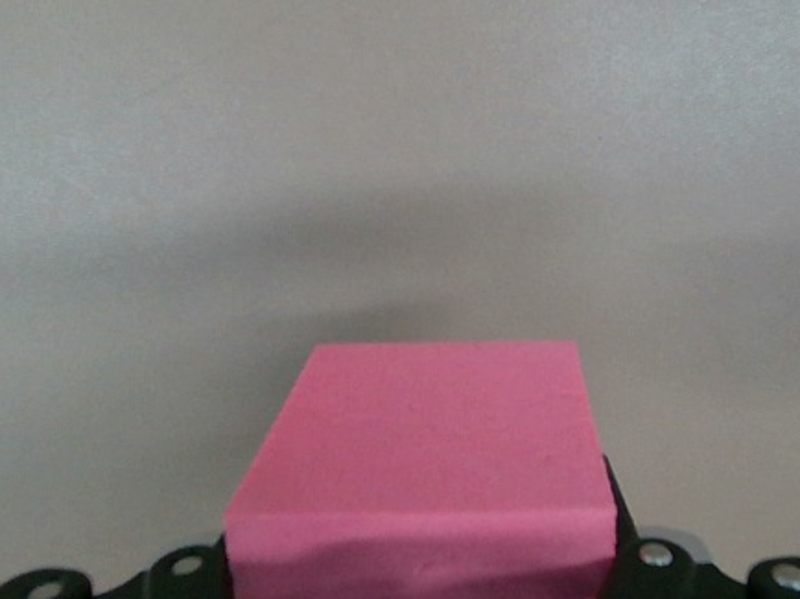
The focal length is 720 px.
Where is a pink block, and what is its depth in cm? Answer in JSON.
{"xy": [421, 515], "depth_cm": 10.5}
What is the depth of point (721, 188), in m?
0.303
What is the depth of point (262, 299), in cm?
32.1
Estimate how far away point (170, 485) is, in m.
0.335
